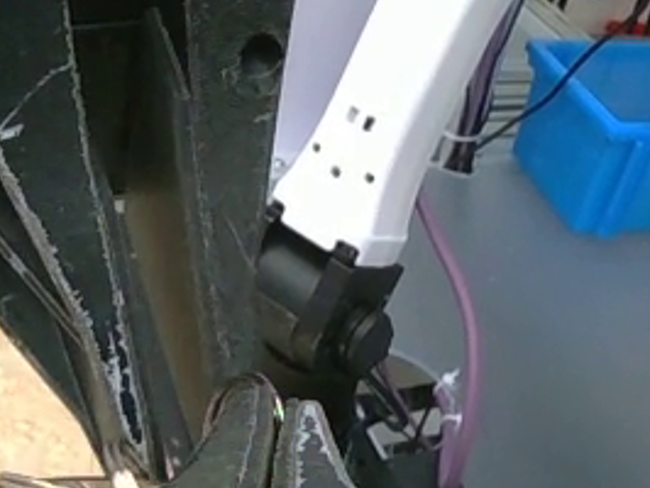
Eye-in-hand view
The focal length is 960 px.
20 cm — is the spot at (318, 418) closer than that to the camera? Write 1 for yes and 0 for no.
1
20 cm — is the spot at (348, 198) closer than that to the camera? Write 1 for yes and 0 for no.
0
20 cm — is the spot at (98, 223) closer than that to the camera? Write 1 for yes and 0 for no.
1
8.6 cm — is the spot at (147, 64) closer than that to the camera? Write 1 for yes and 0 for no.
0
37 cm — is the spot at (577, 462) closer than that to the camera? Write 1 for yes and 0 for no.
0
100 cm — is the spot at (573, 62) closer than that to the camera? Write 1 for yes and 0 for no.
1
Roughly how far is the spot at (147, 64) from the spot at (577, 462) in the actual scene in centimeters? Leave out the unit.
50.7
